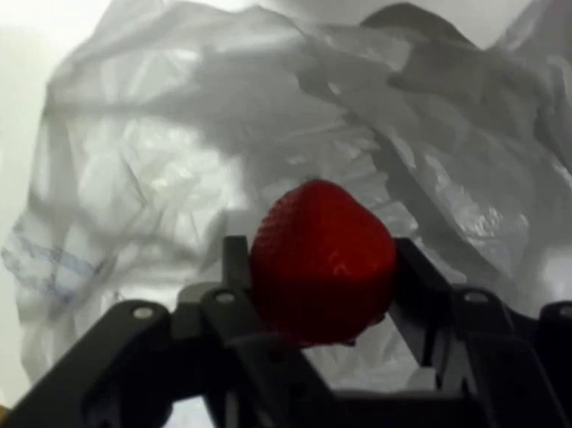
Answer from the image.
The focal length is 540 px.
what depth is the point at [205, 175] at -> 0.243 m
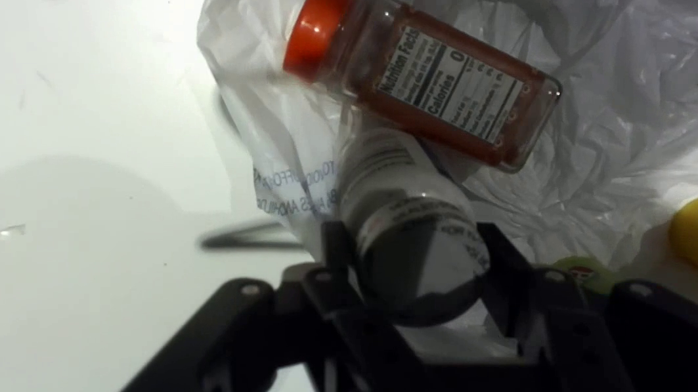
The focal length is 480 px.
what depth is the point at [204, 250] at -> 0.256 m
